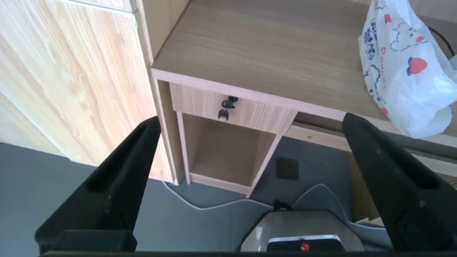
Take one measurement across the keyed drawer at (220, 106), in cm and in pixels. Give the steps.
Real size ~ 28.9 cm
Edges: (172, 95), (291, 122)
Size in pixels = sqrt((291 - 172)**2 + (122 - 95)**2) = 122 px
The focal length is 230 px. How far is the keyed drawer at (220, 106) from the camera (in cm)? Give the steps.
Distance = focal length * real size / size in pixels = 230 * 28.9 / 122 = 54.5 cm
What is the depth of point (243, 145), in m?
1.152
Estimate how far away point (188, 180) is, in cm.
113.2
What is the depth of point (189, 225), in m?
1.076
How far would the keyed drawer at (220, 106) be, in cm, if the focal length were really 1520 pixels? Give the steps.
Distance = focal length * real size / size in pixels = 1520 * 28.9 / 122 = 360.1 cm
